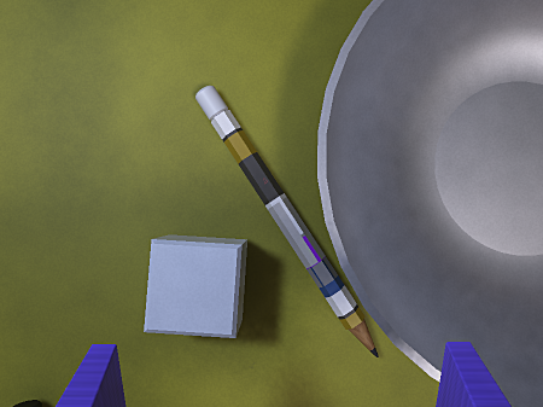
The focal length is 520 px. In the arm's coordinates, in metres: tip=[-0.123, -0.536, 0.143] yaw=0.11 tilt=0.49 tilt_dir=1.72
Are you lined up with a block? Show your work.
Block: at (196, 285)
Spot straight below the gripper: (281, 306)
Offset right in the picture ≈ -0.031 m
Offset up in the picture ≈ 0.013 m
Picture right, in the arm's axes = (cos(yaw), sin(yaw)) = (cos(0.11), sin(0.11)) = (0.994, 0.110)
Picture up, in the arm's axes = (-sin(yaw), cos(yaw)) = (-0.110, 0.994)
Move = offset right · picture right + offset up · picture up = -0.031 · (0.994, 0.110) + 0.013 · (-0.110, 0.994) = (-0.032, 0.010) m
New position = tip + move = (-0.123, -0.536) + (-0.032, 0.010) = (-0.155, -0.526) m
Length of the move = √((-0.032)² + 0.010²) = 0.034 m
Lined up (within 0.02 m)? 0.034 ≥ 0.02, so no
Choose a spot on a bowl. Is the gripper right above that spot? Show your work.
Bowl: at (512, 162)
Spot straight below the gripper: (281, 306)
Offset right in the picture ≈ 0.095 m
Offset up in the picture ≈ 0.060 m
Picture right, in the arm's axes = (cos(yaw), sin(yaw)) = (cos(0.11), sin(0.11)) = (0.994, 0.110)
Picture up, in the arm's axes = (-sin(yaw), cos(yaw)) = (-0.110, 0.994)
Move = offset right · picture right + offset up · picture up = 0.095 · (0.994, 0.110) + 0.060 · (-0.110, 0.994) = (0.088, 0.070) m
New position = tip + move = (-0.123, -0.536) + (0.088, 0.070) = (-0.035, -0.466) m
Length of the move = √(0.088² + 0.070²) = 0.112 m
Lined up (within 0.02 m)? 0.112 ≥ 0.02, so no
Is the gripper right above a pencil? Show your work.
Pencil: at (285, 215)
Spot straight below the gripper: (281, 306)
Offset right in the picture ≈ 0.001 m
Offset up in the picture ≈ 0.038 m
Picture right, in the arm's axes = (cos(yaw), sin(yaw)) = (cos(0.11), sin(0.11)) = (0.994, 0.110)
Picture up, in the arm's axes = (-sin(yaw), cos(yaw)) = (-0.110, 0.994)
Move = offset right · picture right + offset up · picture up = 0.001 · (0.994, 0.110) + 0.038 · (-0.110, 0.994) = (-0.003, 0.038) m
New position = tip + move = (-0.123, -0.536) + (-0.003, 0.038) = (-0.126, -0.498) m
Length of the move = √((-0.003)² + 0.038²) = 0.038 m
Lined up (within 0.02 m)? 0.038 ≥ 0.02, so no
